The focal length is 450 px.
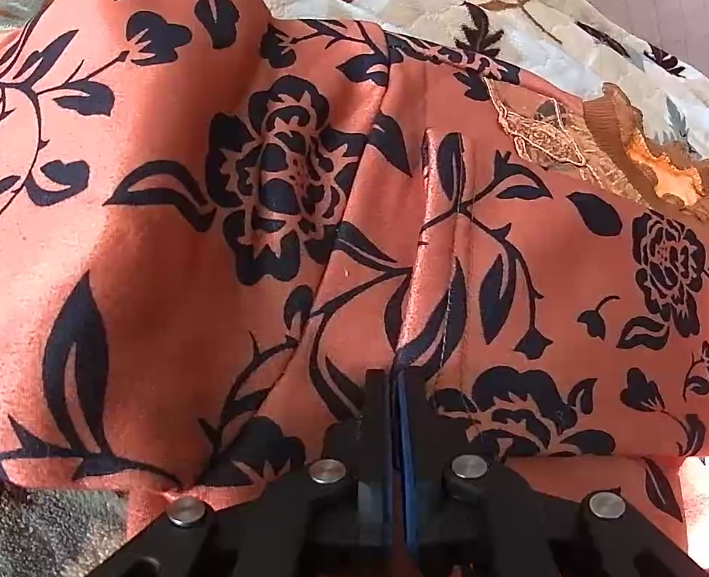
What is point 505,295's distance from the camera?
0.140 metres

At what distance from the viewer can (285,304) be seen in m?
0.116

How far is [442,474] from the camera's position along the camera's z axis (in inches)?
3.16

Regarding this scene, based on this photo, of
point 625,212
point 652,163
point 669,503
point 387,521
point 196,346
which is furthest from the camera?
point 652,163

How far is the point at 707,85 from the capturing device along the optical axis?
344mm

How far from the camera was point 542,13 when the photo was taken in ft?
0.926

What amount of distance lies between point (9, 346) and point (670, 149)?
352 mm

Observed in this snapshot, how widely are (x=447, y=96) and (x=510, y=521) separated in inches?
6.78

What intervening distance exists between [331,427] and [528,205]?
0.111m

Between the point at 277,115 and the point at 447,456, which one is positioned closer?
the point at 447,456

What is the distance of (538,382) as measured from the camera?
132 mm

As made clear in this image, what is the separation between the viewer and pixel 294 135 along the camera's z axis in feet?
0.452

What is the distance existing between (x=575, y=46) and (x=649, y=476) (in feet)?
1.004

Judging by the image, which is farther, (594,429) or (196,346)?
(594,429)

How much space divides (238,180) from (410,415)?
0.078 m

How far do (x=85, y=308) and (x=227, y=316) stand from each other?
3.6 cm

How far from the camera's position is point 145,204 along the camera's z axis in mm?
88

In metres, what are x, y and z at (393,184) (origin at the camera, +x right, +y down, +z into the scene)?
(0.013, -0.035, 0.149)

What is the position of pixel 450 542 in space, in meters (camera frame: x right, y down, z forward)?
(0.016, 0.044, 0.067)

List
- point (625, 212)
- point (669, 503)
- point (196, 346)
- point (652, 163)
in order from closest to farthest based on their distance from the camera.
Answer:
point (196, 346) < point (669, 503) < point (625, 212) < point (652, 163)

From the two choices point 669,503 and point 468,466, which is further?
point 669,503

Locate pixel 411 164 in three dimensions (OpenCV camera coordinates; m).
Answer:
(0.021, -0.045, 0.157)

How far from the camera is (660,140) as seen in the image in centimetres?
26.4
